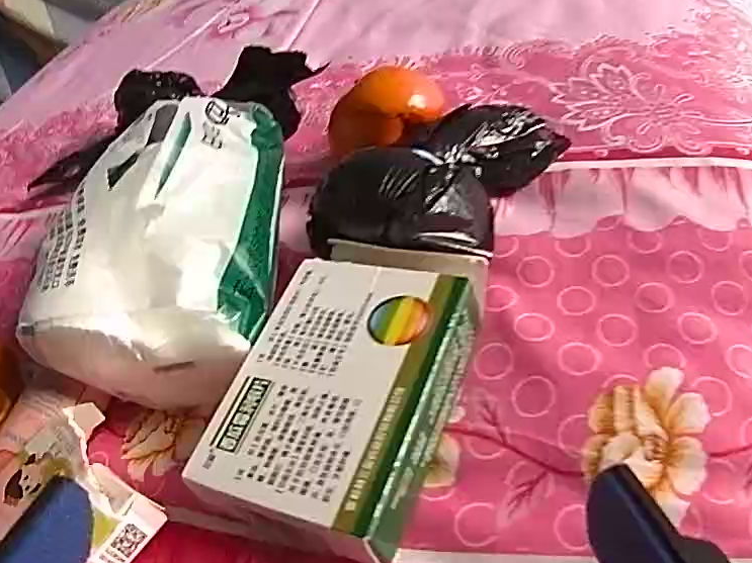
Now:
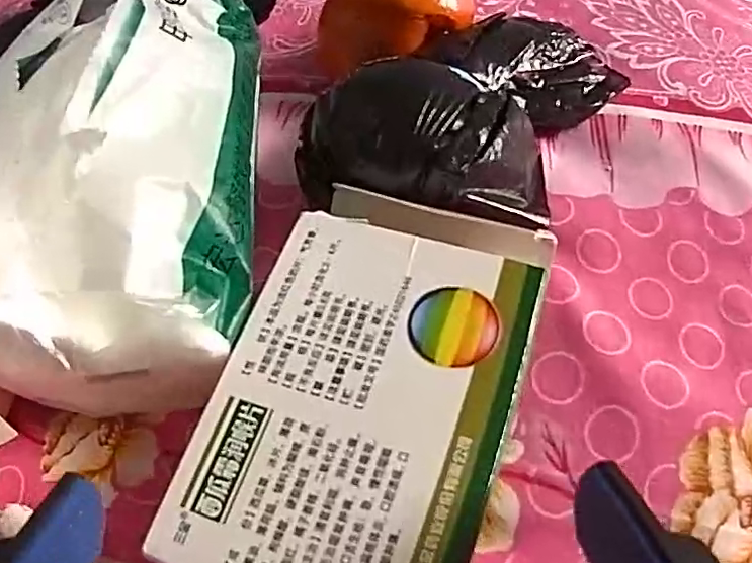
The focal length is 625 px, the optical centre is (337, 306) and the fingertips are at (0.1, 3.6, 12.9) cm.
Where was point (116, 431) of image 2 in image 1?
[177, 423]
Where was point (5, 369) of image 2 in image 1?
[99, 369]
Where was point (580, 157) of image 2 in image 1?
[529, 207]
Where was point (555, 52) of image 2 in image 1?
[508, 128]
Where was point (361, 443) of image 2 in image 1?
[330, 396]
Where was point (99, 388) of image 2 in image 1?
[163, 379]
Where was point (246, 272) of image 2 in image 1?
[262, 297]
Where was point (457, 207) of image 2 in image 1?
[413, 246]
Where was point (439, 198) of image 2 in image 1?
[401, 242]
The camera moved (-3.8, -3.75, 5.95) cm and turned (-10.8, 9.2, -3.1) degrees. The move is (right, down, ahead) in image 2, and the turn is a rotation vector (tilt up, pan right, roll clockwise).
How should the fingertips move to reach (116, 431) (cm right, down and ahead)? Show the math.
In image 1: (177, 423)
Lens distortion: small
With the camera's turn undone = (177, 423) rotated by (10.8, -9.2, 3.1) degrees = (65, 295)
Parallax in y = 295 − 431 = -136 px
Pixels from centre = 295 − 306 = -11 px
Depth = (focal length × move down − pixels from centre × move ahead) / parallax = (625 × (-3.75) − (-11) × 5.95) / (-136) = (-2343.75 − (-65.45)) / (-136) = -2278.3 / (-136) = 16.8 cm
Right of the camera ≈ -6.3 cm
Down from the camera ≈ 3.6 cm
Offset = (right, down, depth) − fingertips = (-6.3, 3.6, 16.8) − (0.1, 3.6, 12.9) = (-6.4, 0.0, 3.9) cm
Between the fingers? no
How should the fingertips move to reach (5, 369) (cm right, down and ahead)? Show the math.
In image 1: (99, 369)
Lens distortion: large, but it has little effect on this depth
With the camera's turn undone = (99, 369) rotated by (10.8, -9.2, 3.1) degrees = (-25, 234)
Parallax in y = 234 − 369 = -135 px
Pixels from centre = 234 − 306 = -72 px
Depth = (focal length × move down − pixels from centre × move ahead) / parallax = (625 × (-3.75) − (-72) × 5.95) / (-135) = (-2343.75 − (-428.4)) / (-135) = -1915.35 / (-135) = 14.2 cm
Right of the camera ≈ -8.5 cm
Down from the camera ≈ 1.6 cm
Offset = (right, down, depth) − fingertips = (-8.5, 1.6, 14.2) − (0.1, 3.6, 12.9) = (-8.6, -2.0, 1.3) cm
Between the fingers? no
